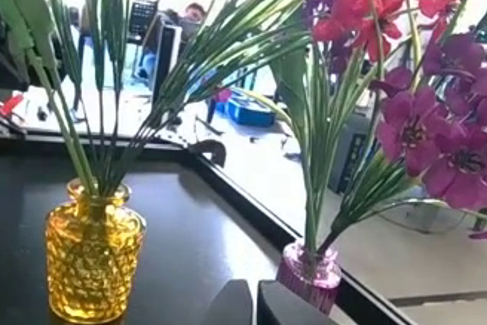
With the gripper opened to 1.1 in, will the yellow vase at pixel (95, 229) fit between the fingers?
No
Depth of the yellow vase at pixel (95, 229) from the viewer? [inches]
About 13.4 in
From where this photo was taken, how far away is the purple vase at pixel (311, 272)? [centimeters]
About 36.0 cm
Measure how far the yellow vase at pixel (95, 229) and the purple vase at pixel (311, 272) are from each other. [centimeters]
About 15.9 cm
